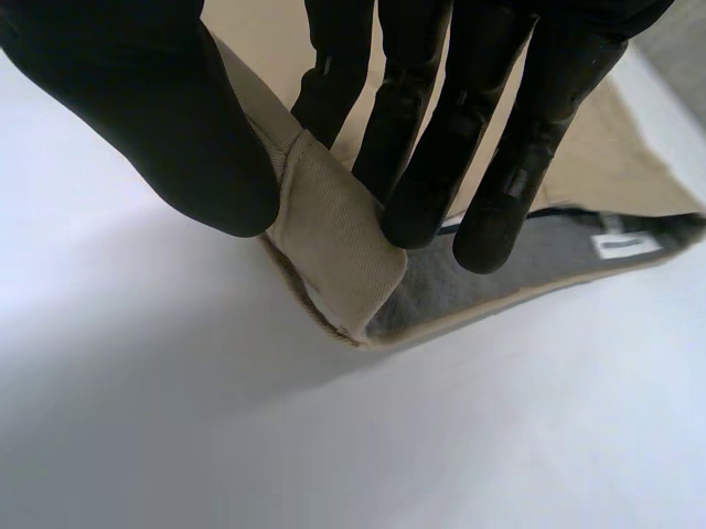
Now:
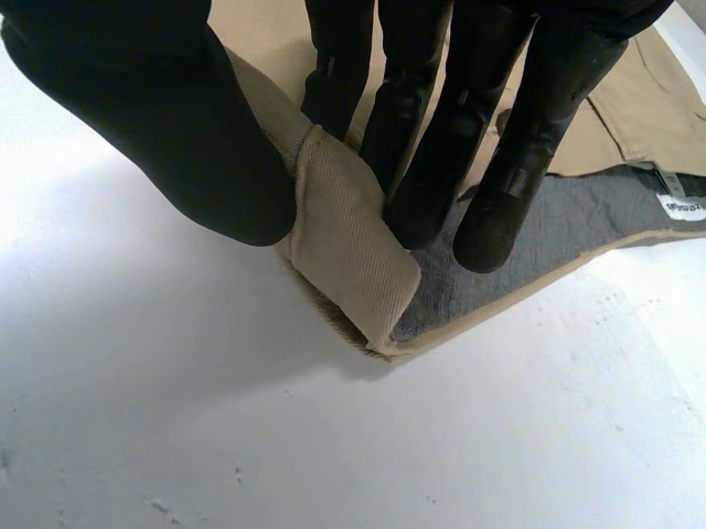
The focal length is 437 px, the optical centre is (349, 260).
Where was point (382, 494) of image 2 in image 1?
out of view
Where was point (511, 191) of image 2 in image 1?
on the gripper
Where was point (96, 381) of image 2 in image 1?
out of view
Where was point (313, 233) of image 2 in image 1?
moved
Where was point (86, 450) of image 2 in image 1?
out of view
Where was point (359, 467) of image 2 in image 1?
out of view
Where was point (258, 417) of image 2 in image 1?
out of view
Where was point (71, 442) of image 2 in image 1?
out of view
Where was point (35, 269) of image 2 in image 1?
out of view
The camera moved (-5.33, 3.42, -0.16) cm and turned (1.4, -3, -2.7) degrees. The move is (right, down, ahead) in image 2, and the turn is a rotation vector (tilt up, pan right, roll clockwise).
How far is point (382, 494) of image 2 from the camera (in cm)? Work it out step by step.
Same point in image 1: out of view, so can't triangulate
Depth by eye ≈ 11.4 cm
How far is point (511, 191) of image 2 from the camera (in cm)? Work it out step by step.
Same point in image 1: it moves with the camera, so can't triangulate
Depth by eye ≈ 11.8 cm
